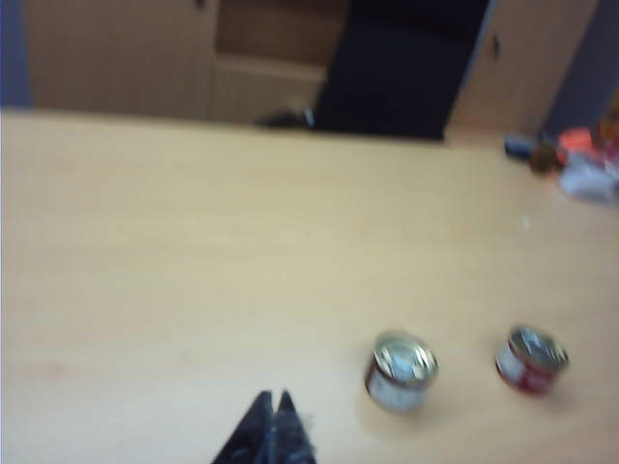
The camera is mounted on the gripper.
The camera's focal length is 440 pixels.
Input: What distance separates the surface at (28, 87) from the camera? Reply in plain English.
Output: Measured from the camera, the surface at (28, 87) is 142.7 centimetres away.
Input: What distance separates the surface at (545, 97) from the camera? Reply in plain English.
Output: Measured from the camera, the surface at (545, 97) is 196.6 centimetres away.
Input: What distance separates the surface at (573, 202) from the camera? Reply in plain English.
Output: Measured from the camera, the surface at (573, 202) is 92.2 centimetres away.
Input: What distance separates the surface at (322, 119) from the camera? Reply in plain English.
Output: Measured from the camera, the surface at (322, 119) is 159.6 centimetres away.
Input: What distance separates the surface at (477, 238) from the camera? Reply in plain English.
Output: Measured from the camera, the surface at (477, 238) is 68.1 centimetres away.
